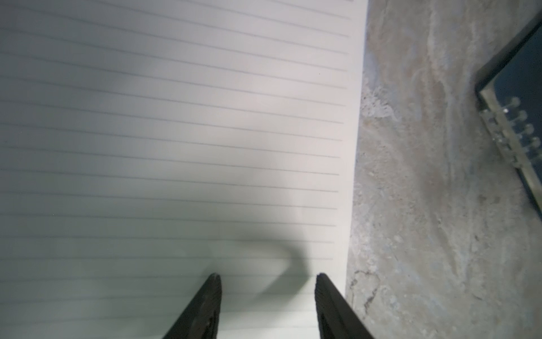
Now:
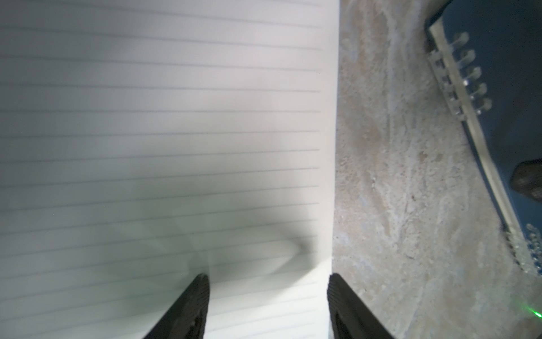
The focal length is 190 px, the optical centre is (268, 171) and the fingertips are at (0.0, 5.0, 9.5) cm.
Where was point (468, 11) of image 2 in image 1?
[517, 78]
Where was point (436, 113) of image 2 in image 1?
[491, 160]
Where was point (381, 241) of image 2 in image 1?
[449, 281]
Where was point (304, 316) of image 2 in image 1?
out of view
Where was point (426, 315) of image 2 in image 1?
out of view
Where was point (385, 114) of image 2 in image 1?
[446, 163]
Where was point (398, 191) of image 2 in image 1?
[462, 232]
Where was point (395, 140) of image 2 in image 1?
[456, 185]
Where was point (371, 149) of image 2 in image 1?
[435, 192]
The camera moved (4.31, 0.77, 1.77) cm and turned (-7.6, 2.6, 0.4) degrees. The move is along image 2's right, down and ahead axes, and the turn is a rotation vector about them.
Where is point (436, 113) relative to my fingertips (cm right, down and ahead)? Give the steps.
Match in image 1: (491, 160)
Lens distortion: small
Without the rotation = (491, 160) rotated by (7.6, -2.6, -0.4) degrees = (475, 134)
Disparity in x = 475 - 436 = 39 px
Pixels from centre = 475 - 268 = 207 px
Depth = (focal length * move right - pixels from centre * move ahead) / disparity = (190 * 4.31 - 207 * 1.77) / 39 = (818.9 - 366.39) / 39 = 452.51 / 39 = 11.6 cm
Right of the camera = (x - centre x) * depth / focal length = (436 - 268) * 11.6 / 190 = 10.3 cm
Down from the camera = (y - centre y) * depth / focal length = (113 - 171) * 11.6 / 190 = -3.5 cm
Offset = (right, down, depth) - fingertips = (10.3, -3.5, 11.6) - (0.0, 5.0, 9.5) = (10.3, -8.5, 2.1) cm
Would the fingertips close on that exact spot? no
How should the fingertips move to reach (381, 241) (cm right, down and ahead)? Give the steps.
Match in image 1: (449, 281)
Lens distortion: small
Without the rotation = (449, 281) rotated by (7.6, -2.6, -0.4) degrees = (424, 245)
Disparity in x = 424 - 381 = 43 px
Pixels from centre = 424 - 268 = 156 px
Depth = (focal length * move right - pixels from centre * move ahead) / disparity = (190 * 4.31 - 156 * 1.77) / 43 = (818.9 - 276.12) / 43 = 542.78 / 43 = 12.6 cm
Right of the camera: about 7.5 cm
Down from the camera: about 4.4 cm
Offset = (right, down, depth) - fingertips = (7.5, 4.4, 12.6) - (0.0, 5.0, 9.5) = (7.5, -0.6, 3.1) cm
Would the fingertips close on that exact spot? no
